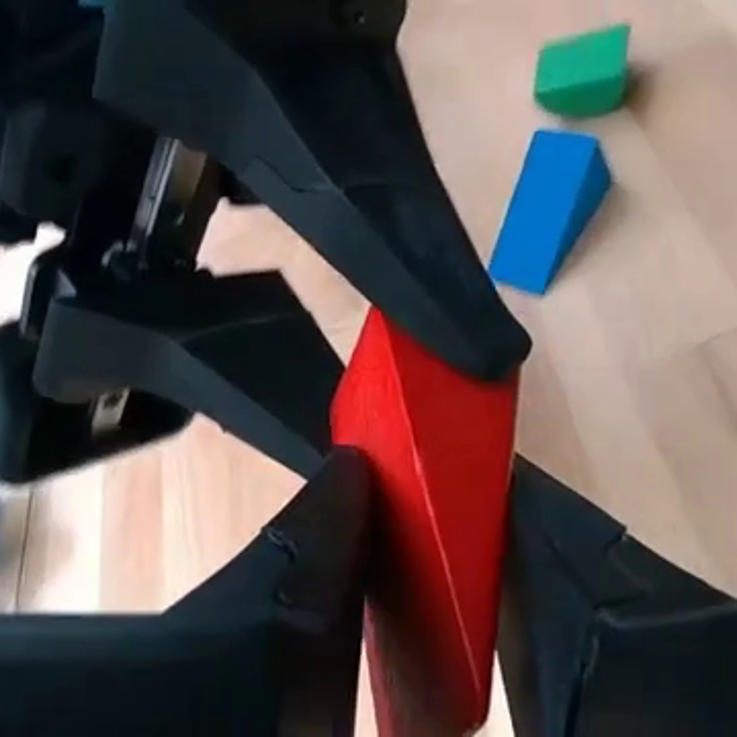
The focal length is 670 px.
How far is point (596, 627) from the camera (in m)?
0.057
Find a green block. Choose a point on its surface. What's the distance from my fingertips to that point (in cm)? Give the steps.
Where the fingertips would meet: at (414, 491), depth ≈ 11.0 cm
Green block: at (582, 60), depth ≈ 28.3 cm
Forward = object depth - fingertip depth = 28.3 - 11.0 = 17.3 cm
Right of the fingertips ≈ 8.8 cm
Down from the fingertips ≈ -15.4 cm
Total distance = sqrt(forward^2 + right^2 + down^2) = sqrt(17.3^2 + 8.8^2 + (-15.4)^2) = 24.8 cm
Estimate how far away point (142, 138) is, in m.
0.139
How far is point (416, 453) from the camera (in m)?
0.091
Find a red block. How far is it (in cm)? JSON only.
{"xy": [426, 418], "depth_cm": 9.4}
